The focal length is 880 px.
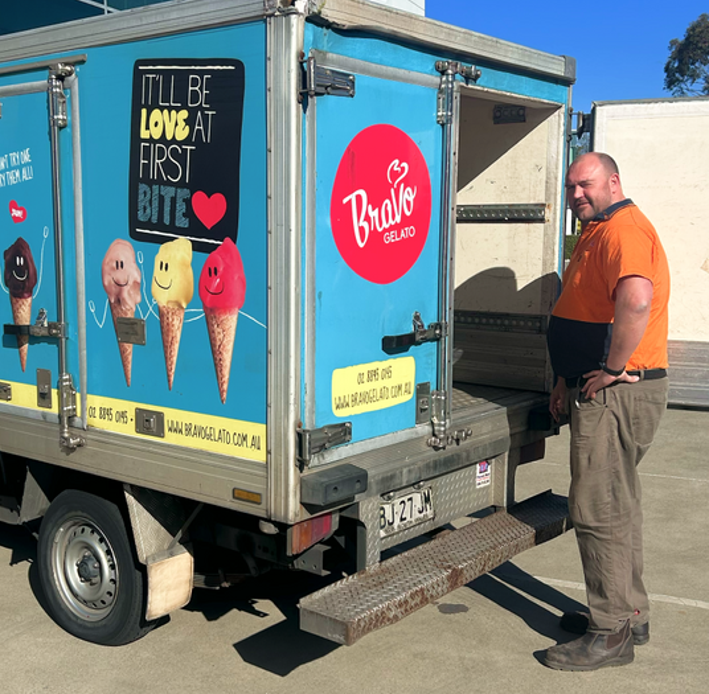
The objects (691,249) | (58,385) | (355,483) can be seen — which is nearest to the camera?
(355,483)

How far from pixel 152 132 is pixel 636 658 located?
3.15 metres

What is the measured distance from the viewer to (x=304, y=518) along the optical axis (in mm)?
3286

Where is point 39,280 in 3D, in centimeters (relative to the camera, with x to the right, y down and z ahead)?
(-146, -31, 401)

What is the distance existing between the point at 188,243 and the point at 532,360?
2.39 m

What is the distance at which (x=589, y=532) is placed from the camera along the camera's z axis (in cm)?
394

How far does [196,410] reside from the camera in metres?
3.48

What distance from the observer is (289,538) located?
3.34 metres

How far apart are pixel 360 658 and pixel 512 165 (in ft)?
9.10

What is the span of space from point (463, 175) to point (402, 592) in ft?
8.81

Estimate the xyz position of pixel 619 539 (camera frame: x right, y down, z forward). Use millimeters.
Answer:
(1166, 851, 3936)

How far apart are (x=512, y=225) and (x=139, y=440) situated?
2533 mm

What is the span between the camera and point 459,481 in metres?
4.13

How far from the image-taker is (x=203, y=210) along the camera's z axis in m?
3.35

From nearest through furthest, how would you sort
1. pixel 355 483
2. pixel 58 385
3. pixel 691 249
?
pixel 355 483
pixel 58 385
pixel 691 249

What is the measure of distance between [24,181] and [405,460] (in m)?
2.16

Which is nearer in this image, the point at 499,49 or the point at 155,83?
the point at 155,83

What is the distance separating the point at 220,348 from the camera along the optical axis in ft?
11.0

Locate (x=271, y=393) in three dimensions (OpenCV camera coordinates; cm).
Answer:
(-31, 17, 323)

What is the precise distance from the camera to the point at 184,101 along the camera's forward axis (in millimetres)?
3372

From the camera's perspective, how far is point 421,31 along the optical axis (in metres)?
3.62

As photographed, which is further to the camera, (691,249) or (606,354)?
(691,249)
